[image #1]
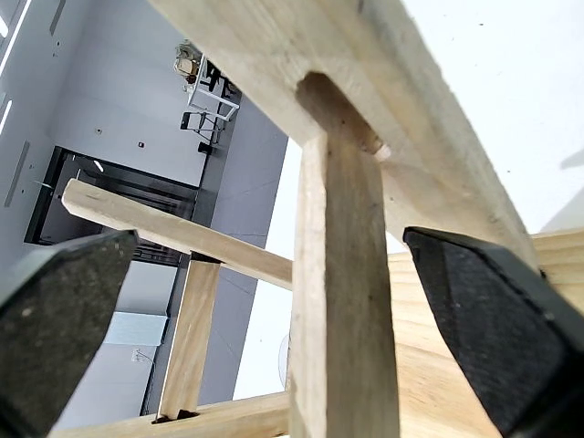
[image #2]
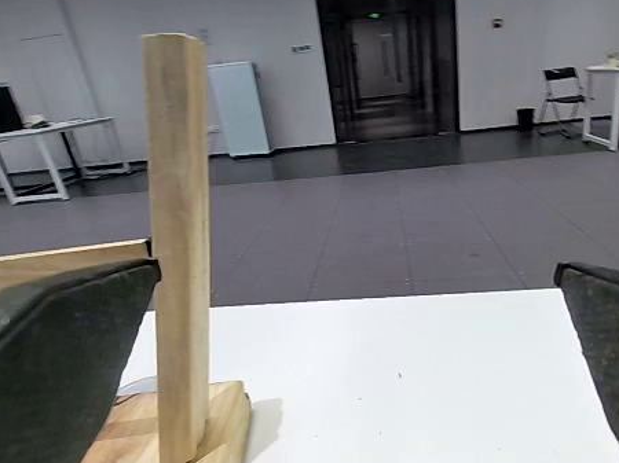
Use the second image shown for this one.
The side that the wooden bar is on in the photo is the left.
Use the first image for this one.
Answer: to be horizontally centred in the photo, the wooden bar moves right.
